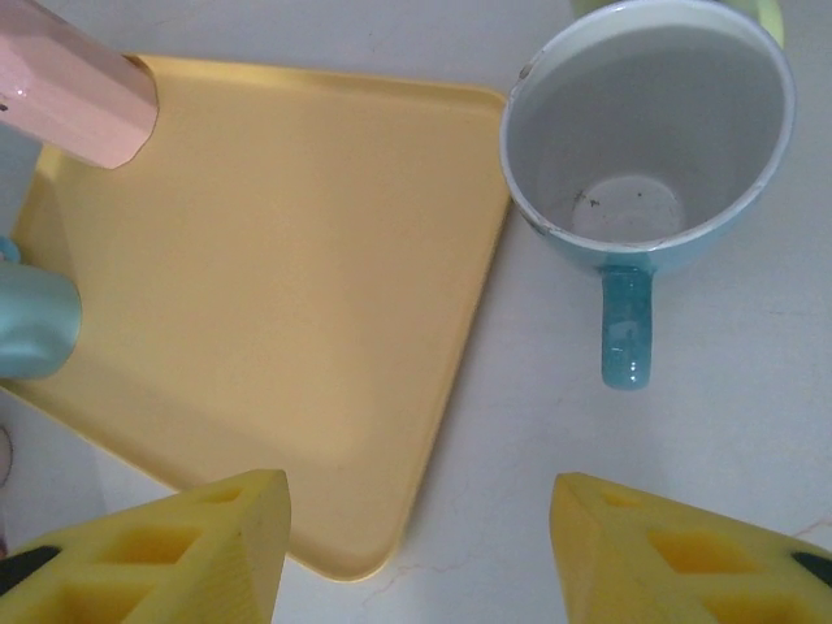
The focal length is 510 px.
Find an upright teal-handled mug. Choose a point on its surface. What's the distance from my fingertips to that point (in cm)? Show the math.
Where the fingertips would meet: pixel (420, 494), depth ≈ 9.4 cm
Upright teal-handled mug: pixel (650, 144), depth ≈ 21.9 cm
Ahead = object depth - fingertip depth = 21.9 - 9.4 = 12.5 cm
Right of the fingertips ≈ 10.1 cm
Down from the fingertips ≈ -10.6 cm
Distance = √(ahead² + right² + down²) = √(12.5² + 10.1² + (-10.6)²) = 19.3 cm
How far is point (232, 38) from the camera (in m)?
0.37
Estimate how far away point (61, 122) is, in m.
0.33
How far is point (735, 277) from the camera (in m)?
0.23
